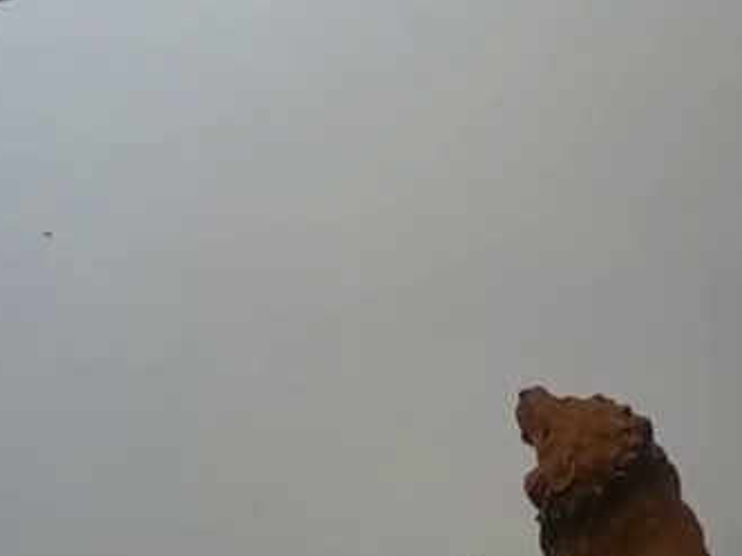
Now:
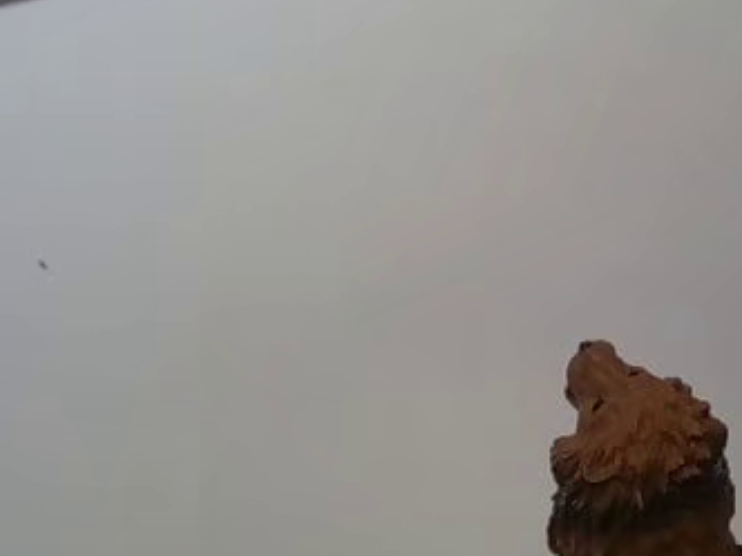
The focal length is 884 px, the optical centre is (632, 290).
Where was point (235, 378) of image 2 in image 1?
[236, 323]
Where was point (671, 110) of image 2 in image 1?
[631, 70]
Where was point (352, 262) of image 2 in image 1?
[340, 216]
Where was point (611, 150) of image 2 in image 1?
[576, 108]
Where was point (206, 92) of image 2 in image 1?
[197, 71]
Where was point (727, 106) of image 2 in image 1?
[683, 64]
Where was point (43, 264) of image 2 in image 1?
[51, 231]
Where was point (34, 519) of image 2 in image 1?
[55, 455]
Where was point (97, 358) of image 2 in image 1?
[106, 311]
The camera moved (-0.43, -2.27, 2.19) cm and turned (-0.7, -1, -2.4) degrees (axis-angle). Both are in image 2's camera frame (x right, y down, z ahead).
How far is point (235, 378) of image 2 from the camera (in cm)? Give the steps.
Match in image 1: (236, 323)
Lens distortion: small
Corrected for the turn = (236, 323) rotated by (0.7, 1, 2.4) degrees = (254, 296)
Disparity in y = 296 - 378 = -82 px
Pixels from centre = 296 - 290 = 6 px
Depth = (focal length × move down - pixels from centre × move ahead) / disparity = (884 × (-2.27) - 6 × 2.19) / (-82) = (-2006.68 - 13.14) / (-82) = -2019.82 / (-82) = 24.6 cm
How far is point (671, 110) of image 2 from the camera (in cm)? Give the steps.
Match in image 1: (631, 70)
Lens distortion: small
Corrected for the turn = (631, 70) rotated by (0.7, 1, 2.4) degrees = (656, 59)
Disparity in y = 59 - 110 = -51 px
Pixels from centre = 59 - 290 = -231 px
Depth = (focal length × move down - pixels from centre × move ahead) / disparity = (884 × (-2.27) - (-231) × 2.19) / (-51) = (-2006.68 - (-505.89)) / (-51) = -1500.79 / (-51) = 29.4 cm
